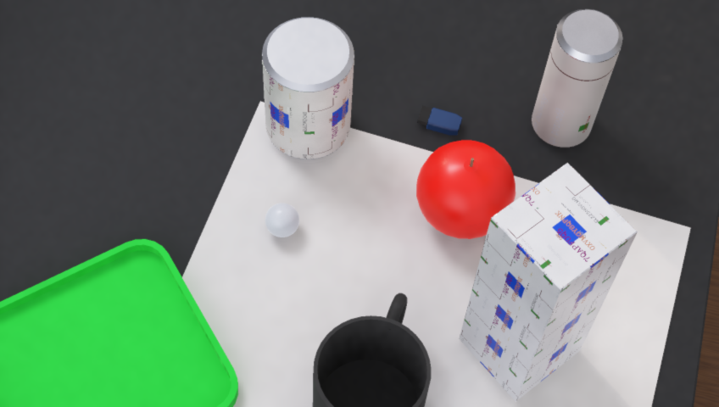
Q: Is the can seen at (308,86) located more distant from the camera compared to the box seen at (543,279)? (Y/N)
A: Y
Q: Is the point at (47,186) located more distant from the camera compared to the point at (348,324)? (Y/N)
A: Y
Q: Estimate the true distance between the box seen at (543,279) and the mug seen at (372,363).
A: 0.216 m
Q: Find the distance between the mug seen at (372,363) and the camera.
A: 0.988 m
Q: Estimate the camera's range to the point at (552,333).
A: 0.886 m
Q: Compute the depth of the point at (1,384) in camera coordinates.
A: 0.969 m
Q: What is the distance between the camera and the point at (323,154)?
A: 1.077 m
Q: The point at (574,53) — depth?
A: 0.988 m
